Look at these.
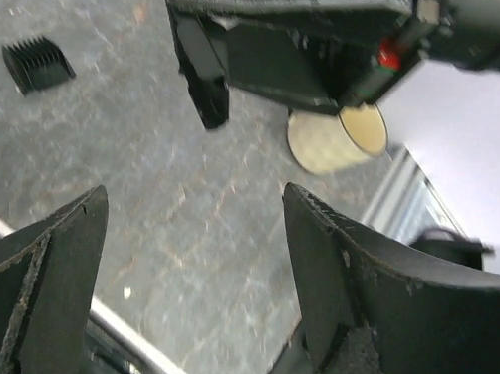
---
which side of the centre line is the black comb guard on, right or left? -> left
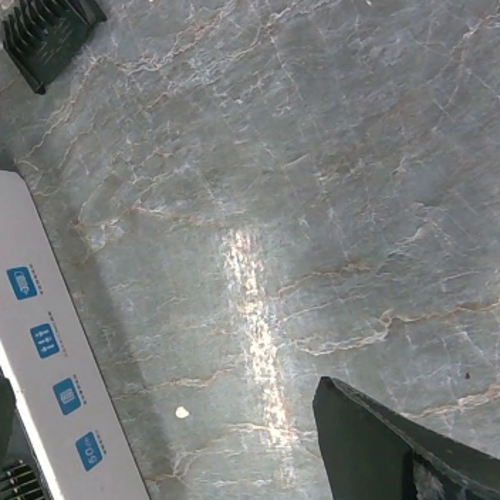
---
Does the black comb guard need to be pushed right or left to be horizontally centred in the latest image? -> right
